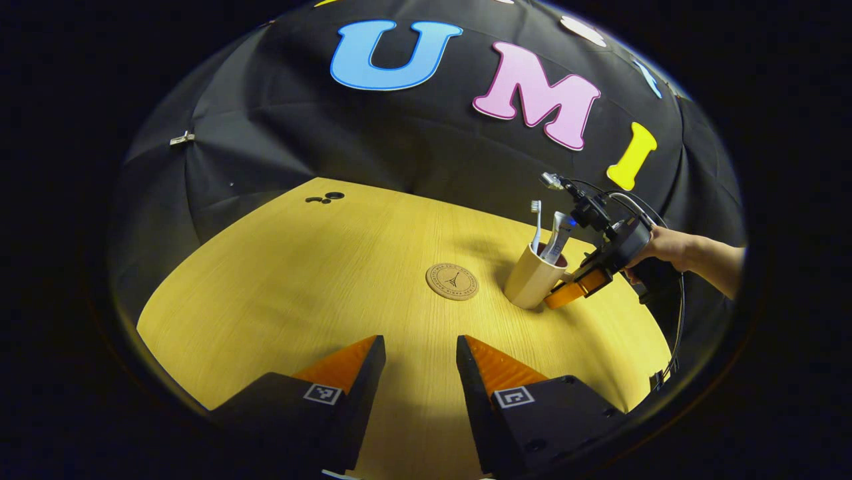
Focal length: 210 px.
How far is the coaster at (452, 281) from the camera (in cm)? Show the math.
Real span ≈ 9.1 cm
Edge pixels: (426, 270), (476, 292)
Span in pixels = sqrt((476 - 426)^2 + (292 - 270)^2) = 55 px
Depth = focal length * real span / span in pixels = 210 * 9.1 / 55 = 34.7 cm
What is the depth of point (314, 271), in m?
0.284
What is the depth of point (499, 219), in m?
0.638
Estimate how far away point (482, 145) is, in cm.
50.2
